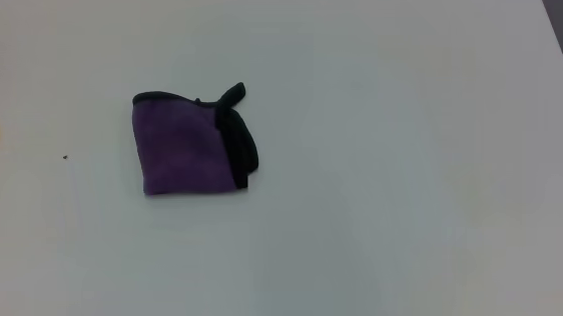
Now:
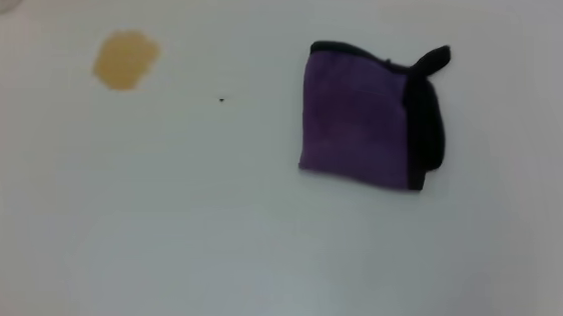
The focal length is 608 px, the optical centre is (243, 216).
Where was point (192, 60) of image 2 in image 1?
[33, 132]
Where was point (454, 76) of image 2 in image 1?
[251, 104]
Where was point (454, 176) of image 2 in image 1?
[270, 173]
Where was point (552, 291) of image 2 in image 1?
[364, 236]
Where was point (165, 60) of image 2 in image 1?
[8, 137]
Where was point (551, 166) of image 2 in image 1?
[339, 150]
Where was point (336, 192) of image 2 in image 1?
[180, 205]
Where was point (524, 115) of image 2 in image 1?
[309, 120]
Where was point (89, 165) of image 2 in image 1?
out of view
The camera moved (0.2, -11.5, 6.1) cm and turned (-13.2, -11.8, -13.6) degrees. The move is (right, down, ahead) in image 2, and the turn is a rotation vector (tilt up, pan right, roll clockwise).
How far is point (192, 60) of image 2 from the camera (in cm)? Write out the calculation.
Match in image 1: (33, 132)
Lens distortion: small
Corrected for the turn = (33, 132) rotated by (13.2, 11.8, 13.6) degrees = (198, -44)
Shift in y = -44 - 60 = -104 px
Pixels from centre = -44 - 216 = -260 px
Depth = (focal length · move down - pixels from centre · move ahead) / shift = (608 · (-11.5) - (-260) · 6.1) / (-104) = (-6992 - (-1586)) / (-104) = -5406 / (-104) = 52.0 cm
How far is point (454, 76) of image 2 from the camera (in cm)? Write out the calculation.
Match in image 1: (251, 104)
Lens distortion: small
Corrected for the turn = (251, 104) rotated by (13.2, 11.8, 13.6) degrees = (430, -34)
Shift in y = -34 - 76 = -110 px
Pixels from centre = -34 - 216 = -250 px
Depth = (focal length · move down - pixels from centre · move ahead) / shift = (608 · (-11.5) - (-250) · 6.1) / (-110) = (-6992 - (-1525)) / (-110) = -5467 / (-110) = 49.7 cm
